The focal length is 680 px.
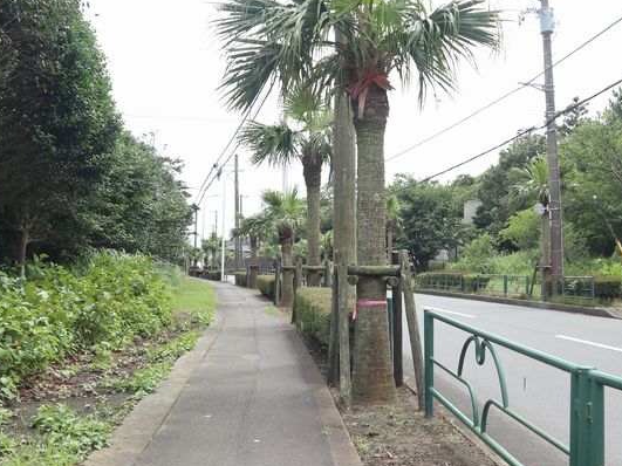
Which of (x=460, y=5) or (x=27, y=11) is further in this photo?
(x=27, y=11)

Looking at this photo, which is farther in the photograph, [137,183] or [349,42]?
[137,183]

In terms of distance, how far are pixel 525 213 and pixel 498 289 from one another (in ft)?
25.6

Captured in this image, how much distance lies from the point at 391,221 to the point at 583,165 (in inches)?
404

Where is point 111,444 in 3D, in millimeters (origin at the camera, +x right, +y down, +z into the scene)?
(-1477, 1583, 5282)

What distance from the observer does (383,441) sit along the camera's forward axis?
208 inches

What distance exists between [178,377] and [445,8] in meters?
5.11

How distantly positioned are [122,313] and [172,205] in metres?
19.1

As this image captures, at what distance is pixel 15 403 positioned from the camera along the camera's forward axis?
6636mm

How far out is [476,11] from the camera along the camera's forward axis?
6692mm

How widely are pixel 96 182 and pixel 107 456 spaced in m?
8.29

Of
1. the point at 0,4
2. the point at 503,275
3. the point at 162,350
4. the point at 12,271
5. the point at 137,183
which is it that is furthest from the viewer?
the point at 503,275

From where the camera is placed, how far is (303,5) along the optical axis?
659cm

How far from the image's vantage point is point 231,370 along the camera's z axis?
343 inches

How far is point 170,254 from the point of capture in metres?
35.0

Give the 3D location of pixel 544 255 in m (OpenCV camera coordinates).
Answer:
(8.43, 0.83, 23.73)

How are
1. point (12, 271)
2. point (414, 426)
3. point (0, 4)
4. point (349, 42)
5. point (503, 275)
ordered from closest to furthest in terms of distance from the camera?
1. point (414, 426)
2. point (349, 42)
3. point (0, 4)
4. point (12, 271)
5. point (503, 275)

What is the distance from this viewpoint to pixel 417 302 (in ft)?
78.7

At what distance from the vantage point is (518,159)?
4975 cm

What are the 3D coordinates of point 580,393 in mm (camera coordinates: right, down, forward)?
(1193, 714, 2906)

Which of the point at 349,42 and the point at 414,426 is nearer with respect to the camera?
the point at 414,426

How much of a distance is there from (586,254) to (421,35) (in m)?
27.9

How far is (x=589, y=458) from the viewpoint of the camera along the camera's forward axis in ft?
9.41
